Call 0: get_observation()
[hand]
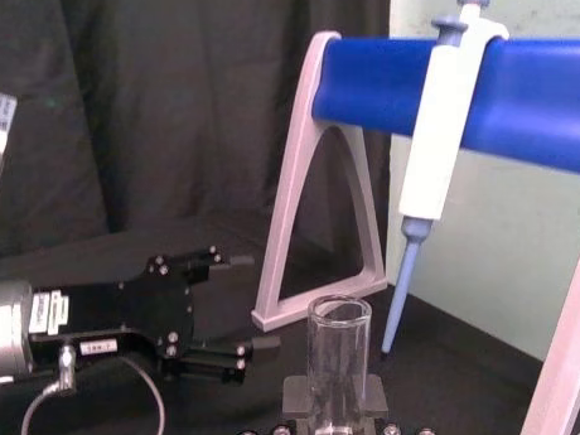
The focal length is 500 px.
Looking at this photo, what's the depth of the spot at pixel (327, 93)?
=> 429 mm
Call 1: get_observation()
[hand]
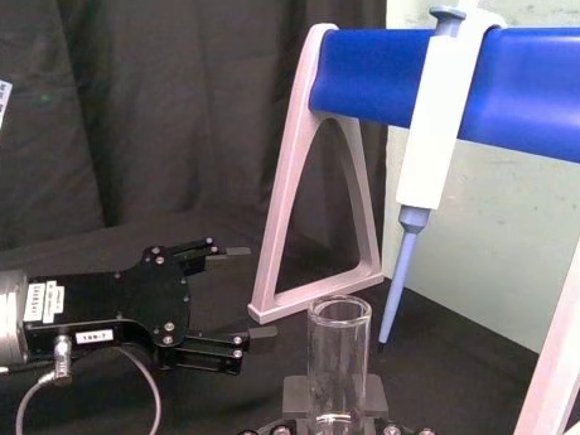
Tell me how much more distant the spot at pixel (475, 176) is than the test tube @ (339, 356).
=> 680 mm
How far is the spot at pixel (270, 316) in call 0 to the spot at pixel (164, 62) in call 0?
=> 403 mm
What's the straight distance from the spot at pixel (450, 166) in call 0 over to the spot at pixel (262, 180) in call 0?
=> 534 mm
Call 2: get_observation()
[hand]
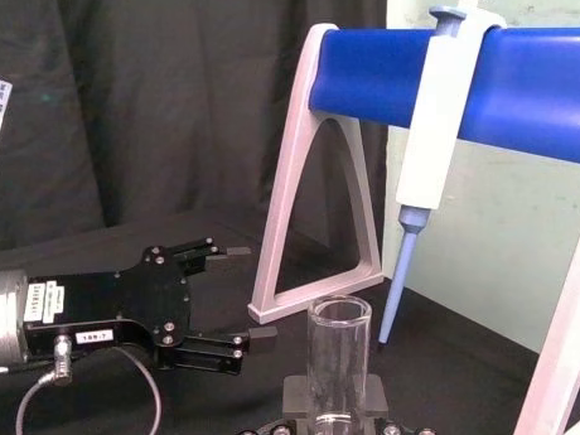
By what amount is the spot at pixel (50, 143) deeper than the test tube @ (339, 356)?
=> 508 mm
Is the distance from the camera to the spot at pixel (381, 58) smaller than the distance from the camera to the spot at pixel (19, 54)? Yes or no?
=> yes
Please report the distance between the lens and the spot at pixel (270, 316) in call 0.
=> 497 mm
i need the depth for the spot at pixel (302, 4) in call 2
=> 755 mm
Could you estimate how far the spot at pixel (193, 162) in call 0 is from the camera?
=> 767 mm
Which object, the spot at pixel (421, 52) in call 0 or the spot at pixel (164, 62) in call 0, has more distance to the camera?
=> the spot at pixel (164, 62) in call 0
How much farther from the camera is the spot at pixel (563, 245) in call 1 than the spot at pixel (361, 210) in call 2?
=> 189 mm
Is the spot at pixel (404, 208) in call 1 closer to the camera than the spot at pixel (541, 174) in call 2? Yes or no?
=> yes
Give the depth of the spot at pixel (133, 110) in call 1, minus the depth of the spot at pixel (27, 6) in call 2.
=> 121 mm
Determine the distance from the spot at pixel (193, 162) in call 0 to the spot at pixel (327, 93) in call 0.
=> 383 mm
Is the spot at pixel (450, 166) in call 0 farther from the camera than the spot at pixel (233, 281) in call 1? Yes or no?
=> no
